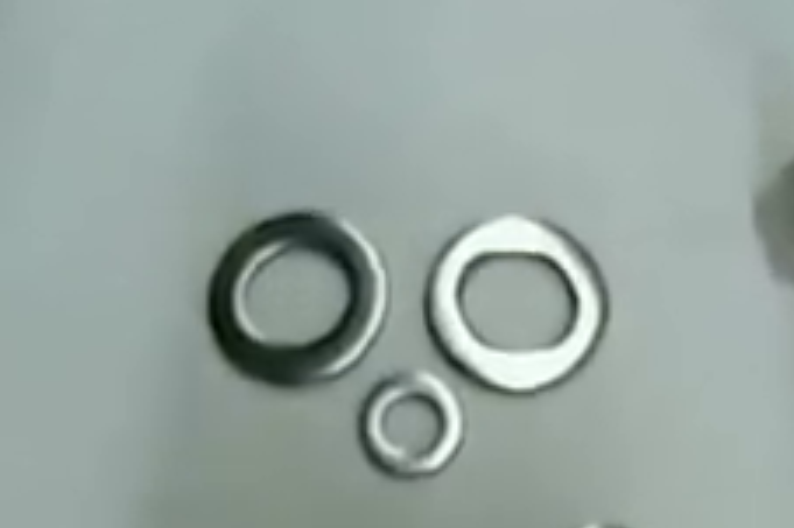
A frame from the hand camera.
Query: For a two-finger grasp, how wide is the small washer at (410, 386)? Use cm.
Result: About 1.9 cm.
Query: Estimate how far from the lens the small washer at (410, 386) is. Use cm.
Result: About 13.7 cm.
